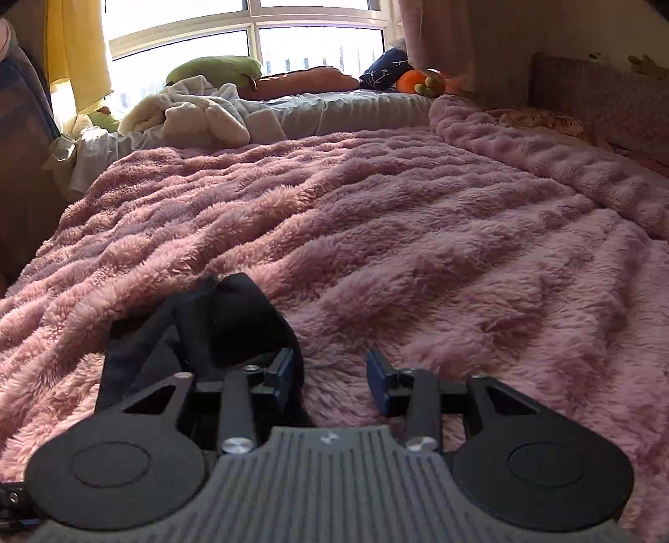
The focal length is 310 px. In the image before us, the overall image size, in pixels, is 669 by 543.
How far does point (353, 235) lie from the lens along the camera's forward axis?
281 millimetres

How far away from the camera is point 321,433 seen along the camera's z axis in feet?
0.200

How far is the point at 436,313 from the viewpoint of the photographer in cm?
19.7

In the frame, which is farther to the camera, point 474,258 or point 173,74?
point 173,74

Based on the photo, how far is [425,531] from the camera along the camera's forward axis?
36mm

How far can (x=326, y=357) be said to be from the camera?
6.76 inches

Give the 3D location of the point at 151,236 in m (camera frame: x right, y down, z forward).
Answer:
(-0.214, -0.053, 0.333)

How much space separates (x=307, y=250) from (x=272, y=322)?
110 millimetres

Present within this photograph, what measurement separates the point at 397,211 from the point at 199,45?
1589 mm

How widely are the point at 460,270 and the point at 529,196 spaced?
25.1 centimetres

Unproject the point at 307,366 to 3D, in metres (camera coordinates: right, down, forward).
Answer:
(-0.012, 0.046, 0.166)

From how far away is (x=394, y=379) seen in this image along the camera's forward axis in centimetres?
9.9

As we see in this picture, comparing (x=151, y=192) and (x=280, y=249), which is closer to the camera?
(x=280, y=249)

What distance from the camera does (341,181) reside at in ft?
1.349

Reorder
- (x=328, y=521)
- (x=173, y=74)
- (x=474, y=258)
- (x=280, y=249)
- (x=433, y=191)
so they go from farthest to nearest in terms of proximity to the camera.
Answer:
(x=173, y=74) → (x=433, y=191) → (x=280, y=249) → (x=474, y=258) → (x=328, y=521)

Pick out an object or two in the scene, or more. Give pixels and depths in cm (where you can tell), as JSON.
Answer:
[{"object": "pants", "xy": [225, 321]}, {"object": "blanket", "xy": [418, 233], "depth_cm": 28.0}, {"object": "padded pink headboard", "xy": [598, 92]}, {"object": "crumpled white cover", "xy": [196, 112], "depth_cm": 70.1}, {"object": "window", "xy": [259, 33]}, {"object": "orange plush toy", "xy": [418, 82], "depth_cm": 100.4}]

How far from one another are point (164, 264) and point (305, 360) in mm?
174

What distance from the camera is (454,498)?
4.1 centimetres
